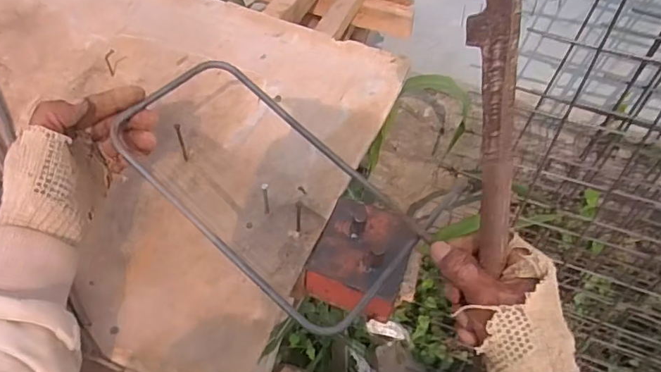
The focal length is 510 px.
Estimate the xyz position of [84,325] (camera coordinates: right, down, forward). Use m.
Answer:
(-0.214, 0.121, 0.436)

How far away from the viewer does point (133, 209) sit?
0.52m

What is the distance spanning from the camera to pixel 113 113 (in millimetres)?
416

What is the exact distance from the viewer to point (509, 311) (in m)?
0.36

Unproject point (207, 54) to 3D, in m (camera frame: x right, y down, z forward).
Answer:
(-0.165, -0.176, 0.675)

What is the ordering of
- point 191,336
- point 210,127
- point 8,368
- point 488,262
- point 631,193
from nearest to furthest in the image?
point 8,368 → point 488,262 → point 191,336 → point 210,127 → point 631,193

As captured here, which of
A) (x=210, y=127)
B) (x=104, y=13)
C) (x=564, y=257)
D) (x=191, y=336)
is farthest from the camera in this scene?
(x=564, y=257)

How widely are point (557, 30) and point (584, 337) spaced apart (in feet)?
2.90

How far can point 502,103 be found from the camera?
368mm

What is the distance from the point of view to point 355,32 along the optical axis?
115.5 cm

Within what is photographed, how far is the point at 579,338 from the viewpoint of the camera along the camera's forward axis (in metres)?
1.52

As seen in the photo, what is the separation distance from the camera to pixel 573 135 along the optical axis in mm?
1419

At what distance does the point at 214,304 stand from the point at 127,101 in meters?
0.20

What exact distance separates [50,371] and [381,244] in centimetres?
31.5

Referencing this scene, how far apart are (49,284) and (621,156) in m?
1.16

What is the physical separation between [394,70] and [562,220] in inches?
37.88

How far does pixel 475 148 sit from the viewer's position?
143.7 cm

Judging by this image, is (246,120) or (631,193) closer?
(246,120)

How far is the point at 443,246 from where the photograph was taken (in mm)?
423

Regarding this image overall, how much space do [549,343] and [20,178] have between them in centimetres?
38.6

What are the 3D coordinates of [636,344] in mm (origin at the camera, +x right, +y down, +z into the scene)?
(871, 450, 1506)

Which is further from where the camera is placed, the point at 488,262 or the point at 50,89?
the point at 50,89

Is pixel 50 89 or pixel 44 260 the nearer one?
pixel 44 260
